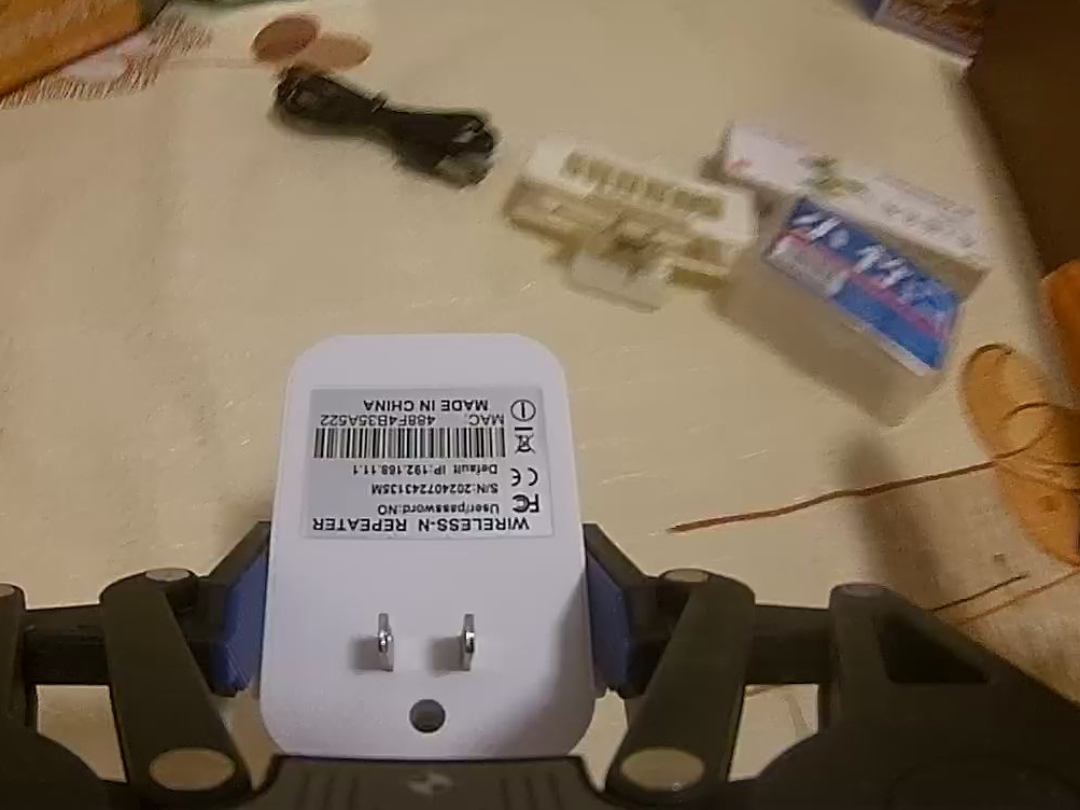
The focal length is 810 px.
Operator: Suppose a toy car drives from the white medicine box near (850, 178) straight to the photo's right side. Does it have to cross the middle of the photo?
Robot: No.
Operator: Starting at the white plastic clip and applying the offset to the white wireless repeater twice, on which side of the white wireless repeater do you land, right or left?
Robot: Left.
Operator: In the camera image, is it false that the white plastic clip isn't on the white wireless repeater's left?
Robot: No.
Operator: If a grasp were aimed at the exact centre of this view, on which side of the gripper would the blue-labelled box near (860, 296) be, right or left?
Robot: Right.
